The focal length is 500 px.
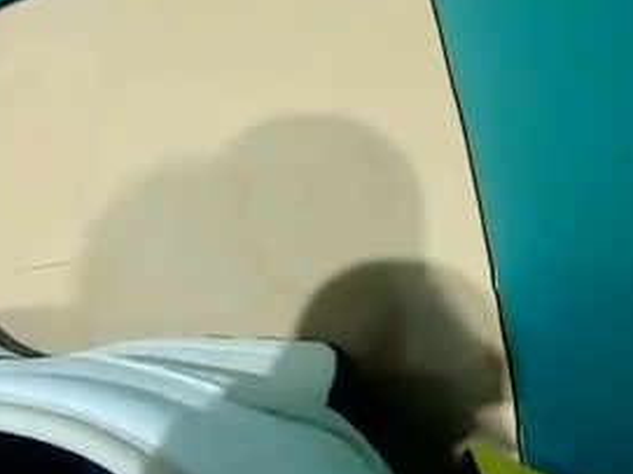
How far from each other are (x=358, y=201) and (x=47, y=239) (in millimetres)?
118

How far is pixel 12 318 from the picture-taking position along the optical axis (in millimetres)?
165

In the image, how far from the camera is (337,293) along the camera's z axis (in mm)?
160

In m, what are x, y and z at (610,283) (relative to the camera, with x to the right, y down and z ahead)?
(0.057, 0.009, 0.084)

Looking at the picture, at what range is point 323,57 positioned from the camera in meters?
0.17

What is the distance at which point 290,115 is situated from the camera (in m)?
0.17

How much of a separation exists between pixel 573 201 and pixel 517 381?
0.07 metres

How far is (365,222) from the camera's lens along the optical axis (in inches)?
6.43

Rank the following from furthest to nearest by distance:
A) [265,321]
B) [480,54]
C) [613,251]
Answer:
[265,321]
[480,54]
[613,251]

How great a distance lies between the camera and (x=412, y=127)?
0.17 m

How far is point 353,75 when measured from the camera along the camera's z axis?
0.17 metres

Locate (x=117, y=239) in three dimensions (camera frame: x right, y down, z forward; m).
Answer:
(-0.071, 0.000, 0.168)

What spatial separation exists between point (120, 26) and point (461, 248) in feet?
0.53

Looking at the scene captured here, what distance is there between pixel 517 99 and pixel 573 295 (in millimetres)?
53

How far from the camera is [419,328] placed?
156 mm

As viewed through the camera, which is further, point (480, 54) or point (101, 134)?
point (101, 134)

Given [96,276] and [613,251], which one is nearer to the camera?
[613,251]

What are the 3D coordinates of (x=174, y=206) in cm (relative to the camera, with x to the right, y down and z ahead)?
(-5.0, -1.1, 16.8)

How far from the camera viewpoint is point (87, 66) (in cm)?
18.1

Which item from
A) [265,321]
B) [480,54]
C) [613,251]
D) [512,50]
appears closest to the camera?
[613,251]

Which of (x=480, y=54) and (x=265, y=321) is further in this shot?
(x=265, y=321)

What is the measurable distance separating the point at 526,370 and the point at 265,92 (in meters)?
0.13

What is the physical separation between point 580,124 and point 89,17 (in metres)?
0.20
